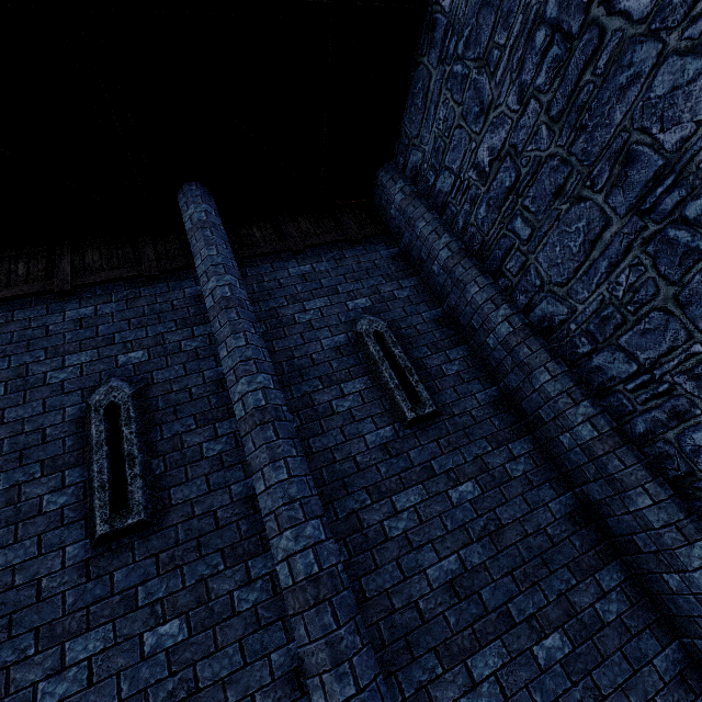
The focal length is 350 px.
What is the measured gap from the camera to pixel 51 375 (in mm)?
4188

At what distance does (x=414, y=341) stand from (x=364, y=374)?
972 millimetres

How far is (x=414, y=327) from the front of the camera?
5.32 metres

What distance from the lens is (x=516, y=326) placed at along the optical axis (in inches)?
178

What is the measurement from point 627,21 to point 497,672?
5658 millimetres

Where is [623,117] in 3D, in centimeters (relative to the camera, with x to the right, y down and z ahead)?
(238, -203, 306)

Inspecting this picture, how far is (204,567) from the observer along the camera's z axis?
130 inches

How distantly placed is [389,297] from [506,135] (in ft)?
8.36

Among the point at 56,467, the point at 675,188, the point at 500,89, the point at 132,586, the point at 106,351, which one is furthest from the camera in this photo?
the point at 106,351

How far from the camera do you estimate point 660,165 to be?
291cm

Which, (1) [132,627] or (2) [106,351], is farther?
(2) [106,351]

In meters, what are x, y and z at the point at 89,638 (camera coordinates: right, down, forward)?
(-2.19, 2.41, 2.94)

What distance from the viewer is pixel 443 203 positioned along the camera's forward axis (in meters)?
5.49

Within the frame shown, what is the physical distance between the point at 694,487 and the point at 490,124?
4.46 m

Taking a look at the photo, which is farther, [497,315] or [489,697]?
[497,315]

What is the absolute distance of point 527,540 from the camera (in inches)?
150

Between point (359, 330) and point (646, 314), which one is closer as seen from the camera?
point (646, 314)

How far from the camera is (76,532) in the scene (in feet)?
11.0

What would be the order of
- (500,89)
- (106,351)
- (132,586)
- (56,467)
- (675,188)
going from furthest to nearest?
(106,351) → (500,89) → (56,467) → (132,586) → (675,188)

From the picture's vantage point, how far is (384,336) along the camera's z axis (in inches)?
198

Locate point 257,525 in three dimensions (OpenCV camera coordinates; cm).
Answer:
(-95, 178, 356)

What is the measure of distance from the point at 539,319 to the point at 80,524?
549cm

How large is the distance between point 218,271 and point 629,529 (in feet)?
17.7
